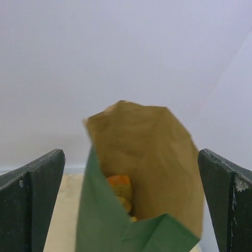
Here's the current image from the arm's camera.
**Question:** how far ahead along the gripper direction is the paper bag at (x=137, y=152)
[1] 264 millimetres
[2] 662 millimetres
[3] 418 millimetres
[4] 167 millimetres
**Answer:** 4

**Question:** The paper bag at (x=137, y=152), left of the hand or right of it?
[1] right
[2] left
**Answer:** 1

